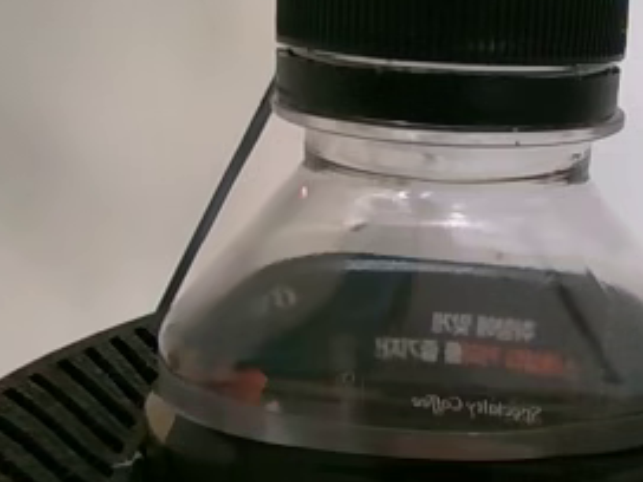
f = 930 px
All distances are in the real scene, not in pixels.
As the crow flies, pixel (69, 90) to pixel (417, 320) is 43.2 cm.
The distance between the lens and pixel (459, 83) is 9.0 cm.
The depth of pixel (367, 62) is 9.2 cm.
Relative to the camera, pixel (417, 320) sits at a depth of 9.0 cm.
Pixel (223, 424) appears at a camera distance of 9.0 cm.
